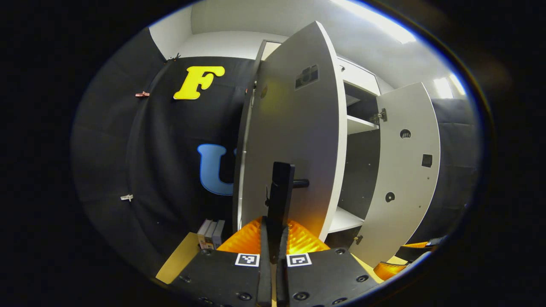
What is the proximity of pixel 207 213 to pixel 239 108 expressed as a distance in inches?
28.32

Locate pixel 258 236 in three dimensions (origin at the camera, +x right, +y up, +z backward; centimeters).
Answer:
(-1.1, -7.7, -9.4)

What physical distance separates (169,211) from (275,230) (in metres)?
0.865

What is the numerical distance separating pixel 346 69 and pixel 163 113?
3.156ft

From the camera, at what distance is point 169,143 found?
0.601m

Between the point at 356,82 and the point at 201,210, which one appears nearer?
the point at 356,82

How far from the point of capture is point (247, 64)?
0.725 m

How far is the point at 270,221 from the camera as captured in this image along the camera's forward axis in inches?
4.32

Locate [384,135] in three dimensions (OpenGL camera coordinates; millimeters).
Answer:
(432, 85, -388)

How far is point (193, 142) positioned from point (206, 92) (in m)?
0.347

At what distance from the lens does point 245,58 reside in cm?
73.4

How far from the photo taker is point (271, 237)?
10.2 centimetres

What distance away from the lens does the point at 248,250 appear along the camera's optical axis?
7.3cm

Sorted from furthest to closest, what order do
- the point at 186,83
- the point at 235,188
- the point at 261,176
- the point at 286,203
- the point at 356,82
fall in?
1. the point at 186,83
2. the point at 356,82
3. the point at 235,188
4. the point at 261,176
5. the point at 286,203

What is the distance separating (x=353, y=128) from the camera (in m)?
0.508

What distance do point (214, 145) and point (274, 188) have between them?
647 mm

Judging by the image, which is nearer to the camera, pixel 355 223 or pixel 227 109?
pixel 355 223

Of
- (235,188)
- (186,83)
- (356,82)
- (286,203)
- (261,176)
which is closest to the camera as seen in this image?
(286,203)

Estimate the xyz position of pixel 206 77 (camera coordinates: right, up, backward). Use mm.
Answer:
(-414, 553, -654)

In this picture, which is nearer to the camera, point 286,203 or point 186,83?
point 286,203

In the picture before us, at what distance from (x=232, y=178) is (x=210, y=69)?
0.809m

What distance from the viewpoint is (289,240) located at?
8.7 cm

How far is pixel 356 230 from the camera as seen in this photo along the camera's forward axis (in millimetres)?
432
